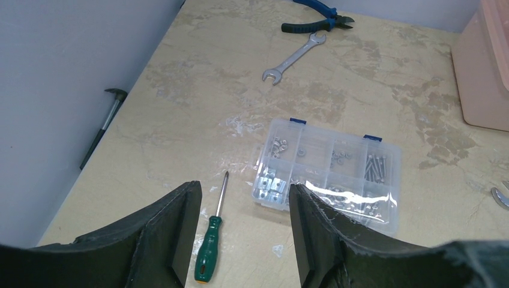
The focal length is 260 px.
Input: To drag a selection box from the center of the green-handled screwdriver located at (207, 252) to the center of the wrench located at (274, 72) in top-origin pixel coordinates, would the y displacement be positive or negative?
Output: Negative
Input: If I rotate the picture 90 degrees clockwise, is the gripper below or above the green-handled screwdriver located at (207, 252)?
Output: Below
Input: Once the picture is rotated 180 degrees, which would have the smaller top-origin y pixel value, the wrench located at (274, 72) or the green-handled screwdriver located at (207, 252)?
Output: The green-handled screwdriver
